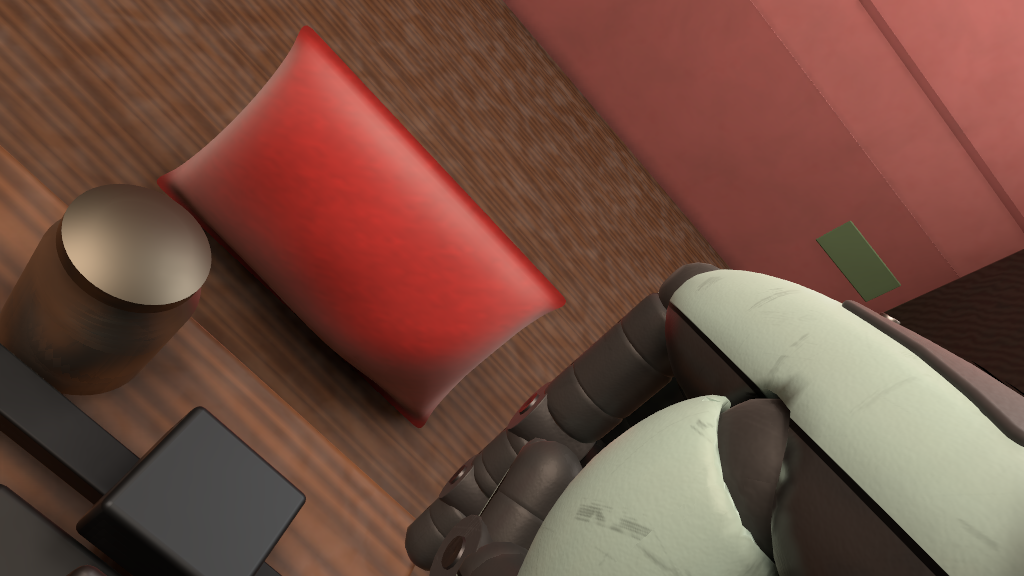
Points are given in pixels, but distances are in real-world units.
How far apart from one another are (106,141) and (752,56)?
55.23 inches

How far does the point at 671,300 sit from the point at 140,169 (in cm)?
84.5

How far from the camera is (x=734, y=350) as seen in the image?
0.291 feet

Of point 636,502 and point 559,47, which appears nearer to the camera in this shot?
point 636,502

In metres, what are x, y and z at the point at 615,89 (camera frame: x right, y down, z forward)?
(0.268, -0.514, 1.804)

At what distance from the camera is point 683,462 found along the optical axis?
0.246 feet

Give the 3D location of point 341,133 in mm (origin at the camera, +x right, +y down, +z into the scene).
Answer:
(-178, -161, 727)

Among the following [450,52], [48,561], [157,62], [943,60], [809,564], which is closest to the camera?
[809,564]

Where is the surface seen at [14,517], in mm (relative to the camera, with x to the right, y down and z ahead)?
(-255, 118, 358)

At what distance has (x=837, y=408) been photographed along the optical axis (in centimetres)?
6.9

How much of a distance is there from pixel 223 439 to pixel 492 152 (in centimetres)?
103.4

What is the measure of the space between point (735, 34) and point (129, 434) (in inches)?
62.34

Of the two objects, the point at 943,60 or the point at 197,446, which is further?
the point at 943,60

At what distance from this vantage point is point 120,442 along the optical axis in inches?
16.72

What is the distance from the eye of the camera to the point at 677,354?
0.334 ft

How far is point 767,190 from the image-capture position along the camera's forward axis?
1.825 metres

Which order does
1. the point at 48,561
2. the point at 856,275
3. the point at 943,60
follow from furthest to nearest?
the point at 856,275 > the point at 943,60 > the point at 48,561

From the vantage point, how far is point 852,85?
1.632 meters

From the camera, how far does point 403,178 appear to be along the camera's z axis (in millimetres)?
756

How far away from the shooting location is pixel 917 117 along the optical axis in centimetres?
162.6

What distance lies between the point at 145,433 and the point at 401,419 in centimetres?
45.7

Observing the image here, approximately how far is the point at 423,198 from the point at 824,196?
1.368 m

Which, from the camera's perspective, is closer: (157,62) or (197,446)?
(197,446)
